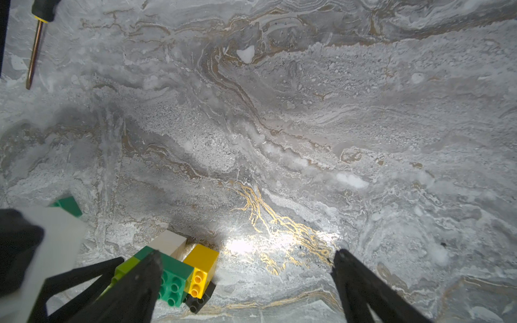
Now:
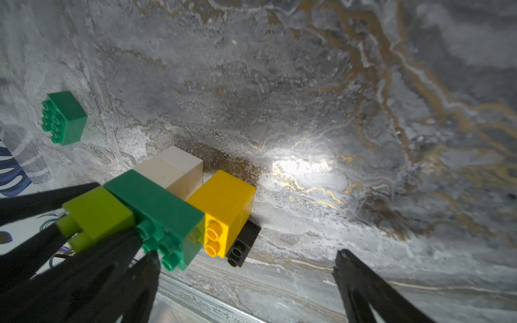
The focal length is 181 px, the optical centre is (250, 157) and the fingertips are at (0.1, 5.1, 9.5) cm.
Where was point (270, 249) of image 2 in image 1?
[218, 301]
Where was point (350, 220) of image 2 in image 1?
[256, 268]
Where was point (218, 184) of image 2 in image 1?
[199, 251]
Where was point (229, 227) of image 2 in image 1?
[207, 274]
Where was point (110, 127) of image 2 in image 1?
[103, 222]
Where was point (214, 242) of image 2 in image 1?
[197, 286]
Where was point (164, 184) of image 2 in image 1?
[168, 253]
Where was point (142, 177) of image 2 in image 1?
[154, 249]
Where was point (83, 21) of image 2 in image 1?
[114, 163]
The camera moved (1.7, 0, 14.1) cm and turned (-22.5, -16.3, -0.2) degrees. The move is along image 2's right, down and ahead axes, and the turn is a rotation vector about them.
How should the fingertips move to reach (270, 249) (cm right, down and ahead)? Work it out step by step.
In image 1: (218, 301)
Lens distortion: small, but non-square pixels can throw off triangulation
Depth ≈ 15.4 cm
Right of the camera ≈ 1.7 cm
Down from the camera ≈ 7.3 cm
Offset = (right, down, depth) - fingertips = (1.7, 7.3, 15.4) - (0.1, 5.1, 9.5) = (1.6, 2.2, 5.9) cm
Between the fingers? no
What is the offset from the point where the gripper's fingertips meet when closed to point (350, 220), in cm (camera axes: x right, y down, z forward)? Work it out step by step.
In image 1: (256, 268)
Lens distortion: small
Corrected for the turn = (256, 268) rotated by (22.5, 16.3, 0.2) degrees = (305, 188)
Shift in x = 305 - 350 = -45 px
Pixels from centre = 305 - 250 = 55 px
Depth = (focal length × move right - pixels from centre × move ahead) / shift = (181 × 1.7 - 55 × 14.1) / (-45) = (307.7 - 775.5) / (-45) = -467.8 / (-45) = 10.4 cm
Right of the camera ≈ 5.7 cm
Down from the camera ≈ 3.3 cm
Offset = (right, down, depth) - fingertips = (5.7, 3.3, 10.4) - (0.1, 5.1, 9.5) = (5.6, -1.8, 0.9) cm
Between the fingers? no
